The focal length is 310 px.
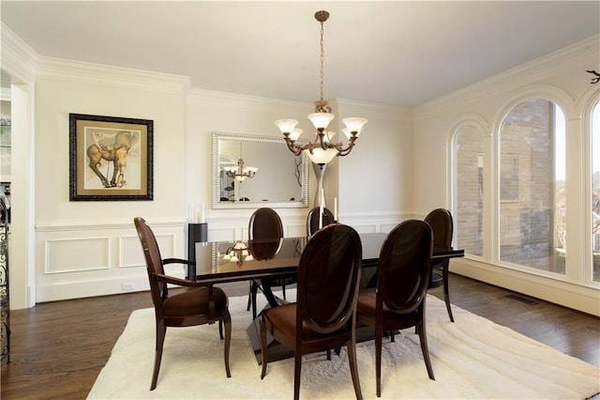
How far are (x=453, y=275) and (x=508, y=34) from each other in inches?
124

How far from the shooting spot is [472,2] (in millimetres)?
2369

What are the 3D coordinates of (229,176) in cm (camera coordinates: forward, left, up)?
(459, 106, 34)

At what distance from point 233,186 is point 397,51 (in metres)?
2.80

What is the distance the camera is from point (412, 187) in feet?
17.9

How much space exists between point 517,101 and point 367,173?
217 cm

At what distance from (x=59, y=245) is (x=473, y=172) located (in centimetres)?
541

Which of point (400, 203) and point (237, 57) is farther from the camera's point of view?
point (400, 203)

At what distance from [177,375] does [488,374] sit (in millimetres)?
2050

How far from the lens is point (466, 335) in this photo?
2568mm

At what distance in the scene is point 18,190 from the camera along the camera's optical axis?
323 centimetres

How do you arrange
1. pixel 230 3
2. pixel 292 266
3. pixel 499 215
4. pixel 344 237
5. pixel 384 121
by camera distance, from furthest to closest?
pixel 384 121 > pixel 499 215 > pixel 230 3 > pixel 292 266 > pixel 344 237

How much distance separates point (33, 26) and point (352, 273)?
3.44 m

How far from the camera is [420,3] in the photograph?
7.78ft

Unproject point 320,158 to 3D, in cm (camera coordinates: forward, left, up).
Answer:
(260, -17, 35)

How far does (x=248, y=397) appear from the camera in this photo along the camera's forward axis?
5.91 ft

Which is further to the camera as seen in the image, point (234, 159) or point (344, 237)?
point (234, 159)

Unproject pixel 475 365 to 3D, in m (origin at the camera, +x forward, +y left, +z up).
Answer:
(2.12, -1.21, -1.14)

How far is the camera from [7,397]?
1.83m

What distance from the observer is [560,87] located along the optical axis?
10.9 feet

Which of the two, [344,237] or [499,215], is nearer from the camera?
[344,237]

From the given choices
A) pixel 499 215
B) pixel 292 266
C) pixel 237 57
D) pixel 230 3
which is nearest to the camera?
pixel 292 266

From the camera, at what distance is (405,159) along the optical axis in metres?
5.39
